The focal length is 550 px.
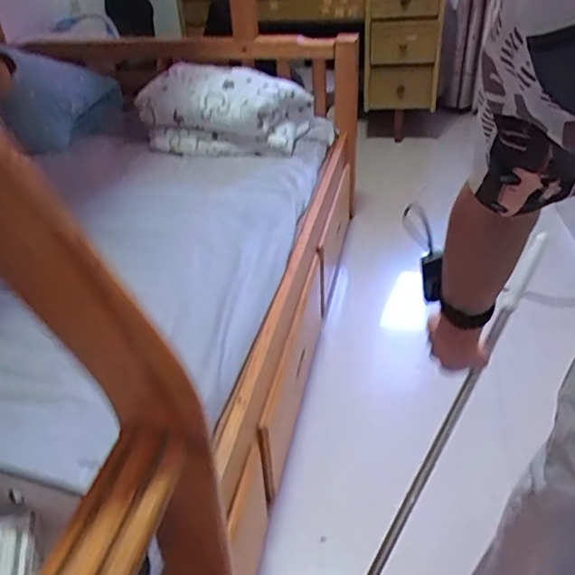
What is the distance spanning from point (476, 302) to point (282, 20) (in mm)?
2089

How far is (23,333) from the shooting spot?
974 mm

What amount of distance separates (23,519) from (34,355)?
337mm

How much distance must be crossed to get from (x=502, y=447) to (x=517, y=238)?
18.24 inches

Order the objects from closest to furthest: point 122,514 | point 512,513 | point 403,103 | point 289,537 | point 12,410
point 122,514 → point 512,513 → point 12,410 → point 289,537 → point 403,103

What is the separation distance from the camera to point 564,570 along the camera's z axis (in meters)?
0.655

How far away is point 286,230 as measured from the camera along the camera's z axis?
129.2cm

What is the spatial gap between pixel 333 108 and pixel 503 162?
1641 mm

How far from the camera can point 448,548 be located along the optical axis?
0.894 m

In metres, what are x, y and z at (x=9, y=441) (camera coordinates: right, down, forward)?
(-0.429, 0.238, 0.843)

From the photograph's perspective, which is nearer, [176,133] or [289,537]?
[289,537]

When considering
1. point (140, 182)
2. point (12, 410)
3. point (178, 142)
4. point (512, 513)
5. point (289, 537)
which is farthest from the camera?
point (178, 142)

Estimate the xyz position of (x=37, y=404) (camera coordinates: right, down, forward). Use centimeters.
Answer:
(-40.3, 18.9, 87.9)

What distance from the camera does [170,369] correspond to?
49.4cm

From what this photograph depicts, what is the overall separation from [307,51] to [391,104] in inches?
33.77

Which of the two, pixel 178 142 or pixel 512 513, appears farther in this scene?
pixel 178 142

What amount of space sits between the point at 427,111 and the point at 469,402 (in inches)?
84.83

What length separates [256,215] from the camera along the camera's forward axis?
1.330 meters

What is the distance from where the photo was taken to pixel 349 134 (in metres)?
1.974

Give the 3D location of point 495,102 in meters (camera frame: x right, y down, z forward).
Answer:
(0.142, -0.126, 0.371)

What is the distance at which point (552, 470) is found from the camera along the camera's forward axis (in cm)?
64.7

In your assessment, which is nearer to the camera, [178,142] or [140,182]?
[140,182]

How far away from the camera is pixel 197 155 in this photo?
1.570m
